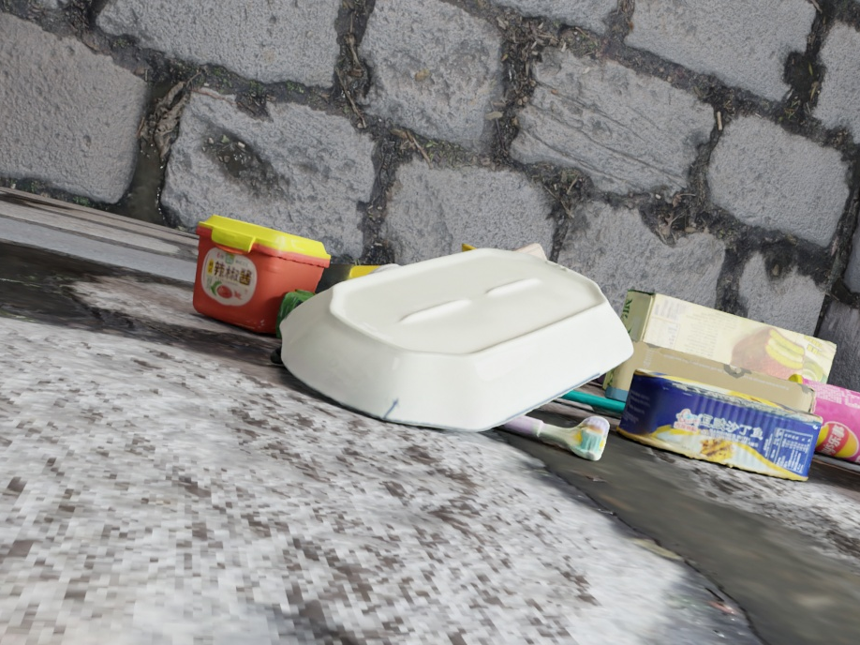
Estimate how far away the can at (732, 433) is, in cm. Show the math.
Opposite edges: (625, 402), (814, 451)
Actual size ≈ 14.3 cm
Apparent size = sqrt((814 - 625)^2 + (451 - 402)^2) = 195 px
Focal length ≈ 860 px
Distance = focal length * actual size / apparent size = 860 * 14.3 / 195 = 63.1 cm
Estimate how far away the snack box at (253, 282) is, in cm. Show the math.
Opposite edges: (196, 229), (329, 265)
Actual size ≈ 11.0 cm
Apparent size = sqrt((329 - 196)^2 + (265 - 229)^2) = 138 px
Distance = focal length * actual size / apparent size = 860 * 11.0 / 138 = 68.6 cm
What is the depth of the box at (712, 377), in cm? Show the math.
Opposite edges: (606, 377), (813, 390)
Actual size ≈ 18.3 cm
Apparent size = sqrt((813 - 606)^2 + (390 - 377)^2) = 207 px
Distance = focal length * actual size / apparent size = 860 * 18.3 / 207 = 76.0 cm
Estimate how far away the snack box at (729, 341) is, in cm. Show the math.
Opposite edges: (621, 310), (832, 364)
Actual size ≈ 23.2 cm
Apparent size = sqrt((832 - 621)^2 + (364 - 310)^2) = 218 px
Distance = focal length * actual size / apparent size = 860 * 23.2 / 218 = 91.5 cm
